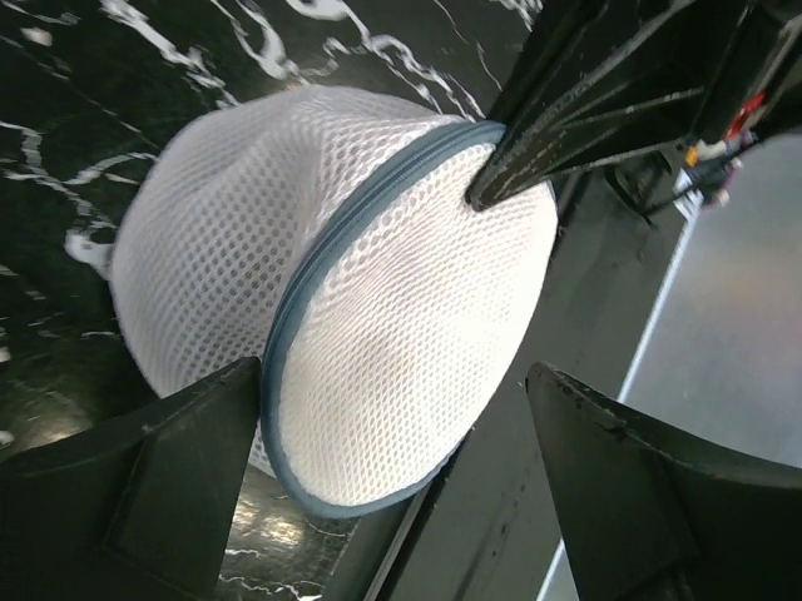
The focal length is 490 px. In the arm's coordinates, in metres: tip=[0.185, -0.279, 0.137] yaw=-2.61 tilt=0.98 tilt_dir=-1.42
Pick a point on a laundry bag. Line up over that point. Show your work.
Laundry bag: pixel (302, 234)
Going straight down, the gripper lands at: (355, 359)
Offset right in the picture ≈ -0.028 m
Offset up in the picture ≈ 0.039 m
Picture right, in the arm's axes = (cos(yaw), sin(yaw)) = (cos(-2.61), sin(-2.61)) = (-0.862, -0.507)
Picture up, in the arm's axes = (-sin(yaw), cos(yaw)) = (0.507, -0.862)
Move = offset right × picture right + offset up × picture up = -0.028 × (-0.862, -0.507) + 0.039 × (0.507, -0.862) = (0.044, -0.019) m
Goal = tip + move = (0.185, -0.279) + (0.044, -0.019) = (0.229, -0.298) m
Distance to move = √(0.044² + (-0.019)²) = 0.048 m
Lined up before moving (within 0.02 m)? 0.048 ≥ 0.02, so no
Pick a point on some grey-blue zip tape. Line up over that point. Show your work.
Grey-blue zip tape: pixel (444, 143)
Going straight down, the gripper lands at: (355, 359)
Offset right in the picture ≈ 0.008 m
Offset up in the picture ≈ 0.066 m
Picture right, in the arm's axes = (cos(yaw), sin(yaw)) = (cos(-2.61), sin(-2.61)) = (-0.862, -0.507)
Picture up, in the arm's axes = (-sin(yaw), cos(yaw)) = (0.507, -0.862)
Move = offset right × picture right + offset up × picture up = 0.008 × (-0.862, -0.507) + 0.066 × (0.507, -0.862) = (0.027, -0.061) m
Goal = tip + move = (0.185, -0.279) + (0.027, -0.061) = (0.212, -0.340) m
Distance to move = √(0.027² + (-0.061)²) = 0.067 m
Lined up before moving (within 0.02 m)? 0.067 ≥ 0.02, so no
